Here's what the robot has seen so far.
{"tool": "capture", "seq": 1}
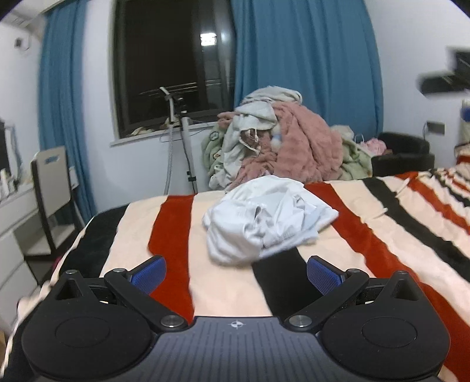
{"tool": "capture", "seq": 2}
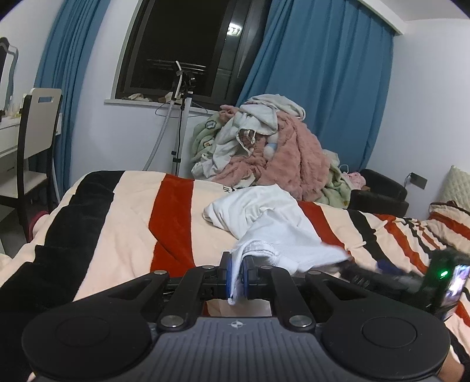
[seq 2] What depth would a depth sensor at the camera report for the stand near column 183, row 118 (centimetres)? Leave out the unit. 122.5
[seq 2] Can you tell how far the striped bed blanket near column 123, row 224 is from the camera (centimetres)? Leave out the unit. 36.2
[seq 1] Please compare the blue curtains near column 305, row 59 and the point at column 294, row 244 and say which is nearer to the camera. point at column 294, row 244
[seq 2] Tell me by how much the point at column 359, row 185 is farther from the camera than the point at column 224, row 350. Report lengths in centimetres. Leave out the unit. 147.9
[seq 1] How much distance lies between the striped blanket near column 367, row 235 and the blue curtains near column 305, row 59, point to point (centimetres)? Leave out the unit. 164.0
